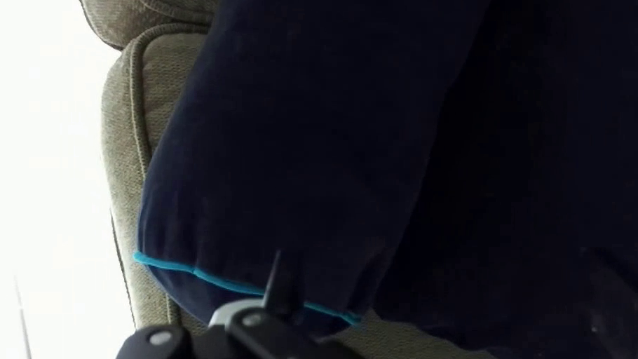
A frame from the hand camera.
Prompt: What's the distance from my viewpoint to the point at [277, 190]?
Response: Approximately 266 mm

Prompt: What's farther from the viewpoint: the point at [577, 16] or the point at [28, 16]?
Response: The point at [28, 16]

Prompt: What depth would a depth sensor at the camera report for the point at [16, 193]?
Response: Approximately 580 mm

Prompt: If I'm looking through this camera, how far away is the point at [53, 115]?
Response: Approximately 589 mm

